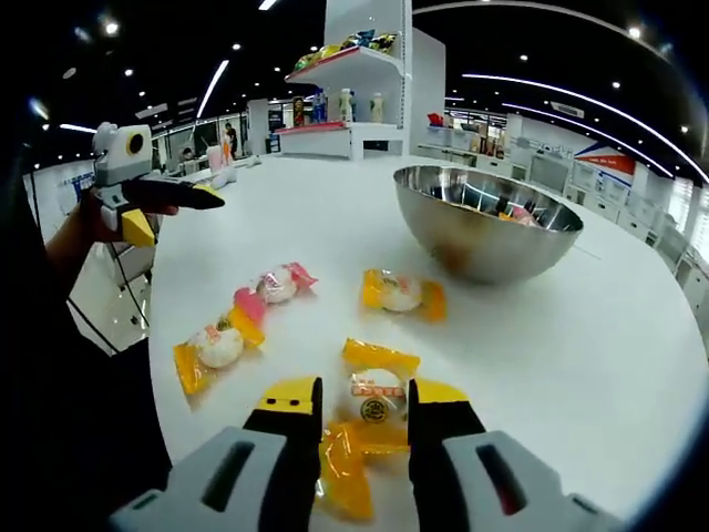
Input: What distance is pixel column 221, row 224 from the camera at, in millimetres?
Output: 350 mm.
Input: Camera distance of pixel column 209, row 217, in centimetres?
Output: 38.6 cm.
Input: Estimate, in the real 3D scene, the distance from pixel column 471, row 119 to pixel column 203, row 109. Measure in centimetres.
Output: 756.3 cm.
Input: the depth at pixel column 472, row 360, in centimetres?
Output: 14.2 cm.
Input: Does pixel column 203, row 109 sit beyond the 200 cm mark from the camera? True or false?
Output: True.
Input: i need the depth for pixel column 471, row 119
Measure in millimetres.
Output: 5089 mm.
